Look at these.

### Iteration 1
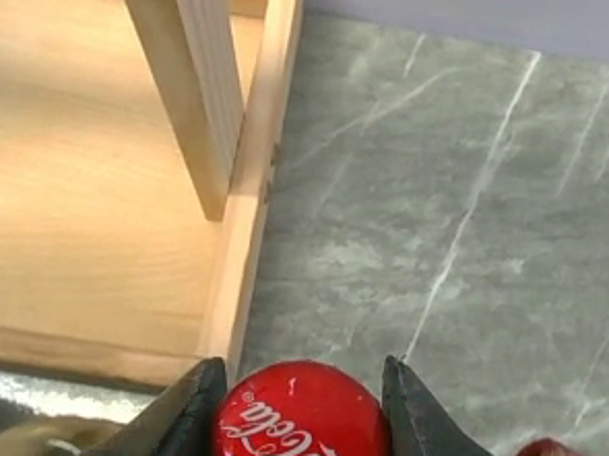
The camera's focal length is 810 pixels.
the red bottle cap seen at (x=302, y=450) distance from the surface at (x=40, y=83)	0.40 m.
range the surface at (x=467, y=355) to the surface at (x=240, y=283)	0.13 m.
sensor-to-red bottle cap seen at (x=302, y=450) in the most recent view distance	0.11 m.

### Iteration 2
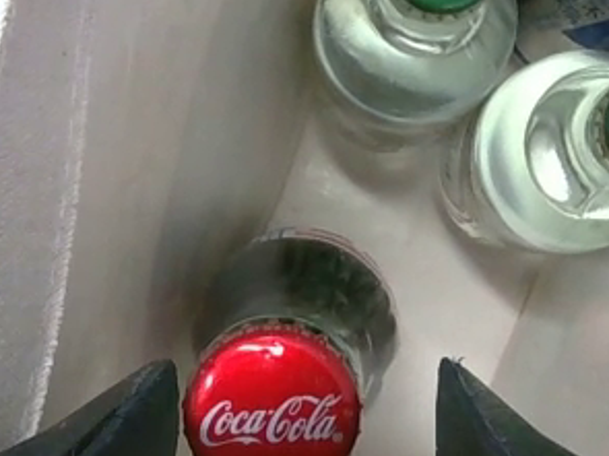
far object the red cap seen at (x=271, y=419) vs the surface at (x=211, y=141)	The surface at (x=211, y=141).
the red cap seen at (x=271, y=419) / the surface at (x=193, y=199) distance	0.12 m.

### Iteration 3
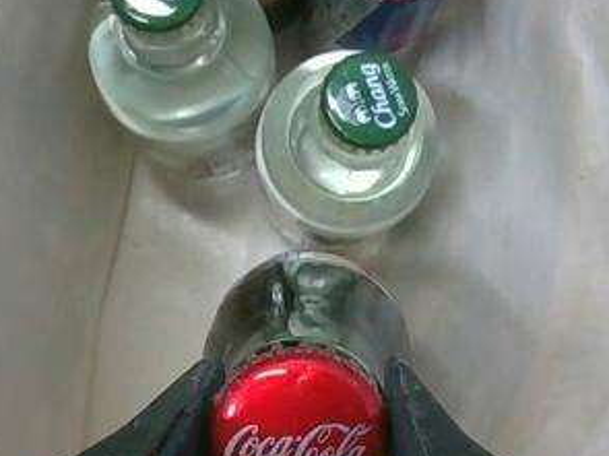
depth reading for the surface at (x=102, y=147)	0.35 m.
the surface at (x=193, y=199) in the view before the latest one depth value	0.23 m.
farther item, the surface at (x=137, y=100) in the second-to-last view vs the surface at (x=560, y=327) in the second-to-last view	The surface at (x=560, y=327) in the second-to-last view.
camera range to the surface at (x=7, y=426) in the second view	0.12 m.
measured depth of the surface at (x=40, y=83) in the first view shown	0.47 m.
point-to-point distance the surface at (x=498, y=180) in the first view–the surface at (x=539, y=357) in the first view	0.10 m.
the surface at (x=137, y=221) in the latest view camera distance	0.39 m.
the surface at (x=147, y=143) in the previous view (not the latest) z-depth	0.17 m.
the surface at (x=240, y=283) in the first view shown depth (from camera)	0.39 m.
